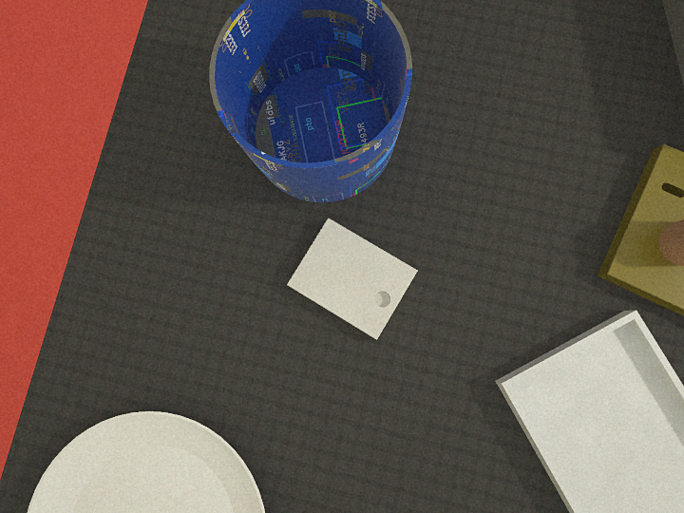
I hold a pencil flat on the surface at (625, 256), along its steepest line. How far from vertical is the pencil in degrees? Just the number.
90
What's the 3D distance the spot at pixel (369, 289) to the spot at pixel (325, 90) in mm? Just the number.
173
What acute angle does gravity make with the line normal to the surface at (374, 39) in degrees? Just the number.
88
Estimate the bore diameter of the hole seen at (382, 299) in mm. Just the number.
13
